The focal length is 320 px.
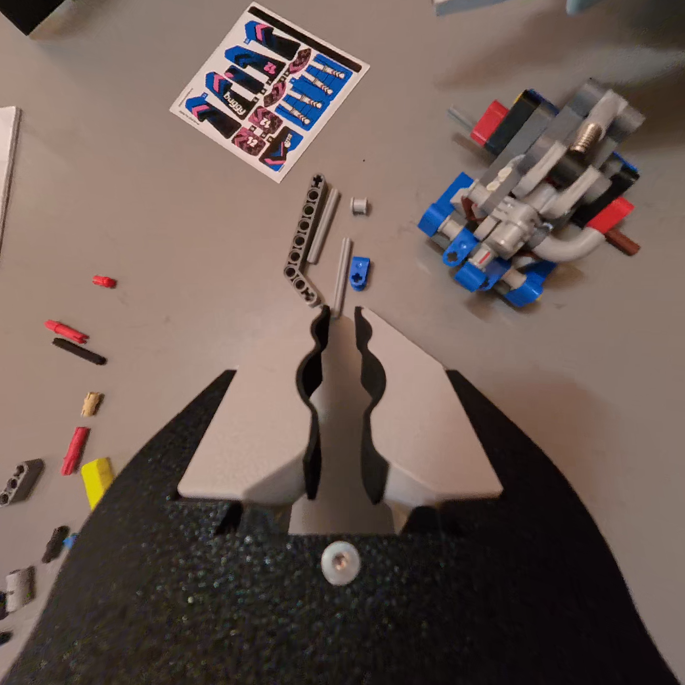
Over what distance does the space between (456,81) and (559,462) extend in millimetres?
188

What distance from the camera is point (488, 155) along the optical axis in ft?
0.509

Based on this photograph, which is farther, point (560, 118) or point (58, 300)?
point (58, 300)

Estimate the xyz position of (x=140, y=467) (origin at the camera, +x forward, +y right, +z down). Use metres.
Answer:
(0.068, -0.043, 0.027)

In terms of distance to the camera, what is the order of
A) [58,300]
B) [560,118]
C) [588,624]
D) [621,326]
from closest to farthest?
[588,624] < [560,118] < [621,326] < [58,300]

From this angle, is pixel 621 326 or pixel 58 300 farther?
pixel 58 300

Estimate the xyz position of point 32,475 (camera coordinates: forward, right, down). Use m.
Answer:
(0.163, -0.157, 0.068)

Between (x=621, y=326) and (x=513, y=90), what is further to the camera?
(x=513, y=90)

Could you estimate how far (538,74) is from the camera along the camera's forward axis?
156mm

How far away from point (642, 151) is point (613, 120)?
0.179 ft

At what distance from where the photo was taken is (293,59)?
6.97 inches

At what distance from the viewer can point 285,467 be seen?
6.8cm

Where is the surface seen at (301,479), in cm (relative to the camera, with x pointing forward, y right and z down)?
(7.0, -0.9, 3.0)

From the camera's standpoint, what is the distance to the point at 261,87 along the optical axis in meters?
0.178

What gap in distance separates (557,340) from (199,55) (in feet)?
0.812

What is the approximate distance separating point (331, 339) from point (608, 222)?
12.9cm

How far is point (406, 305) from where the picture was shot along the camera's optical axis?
152mm

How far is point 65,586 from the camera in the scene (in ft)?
0.165

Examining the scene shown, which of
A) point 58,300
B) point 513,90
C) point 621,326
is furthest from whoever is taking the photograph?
point 58,300

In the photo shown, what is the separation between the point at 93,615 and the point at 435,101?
0.217m

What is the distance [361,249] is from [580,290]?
10.0cm

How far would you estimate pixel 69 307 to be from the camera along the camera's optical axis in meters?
0.177

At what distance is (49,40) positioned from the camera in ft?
0.668
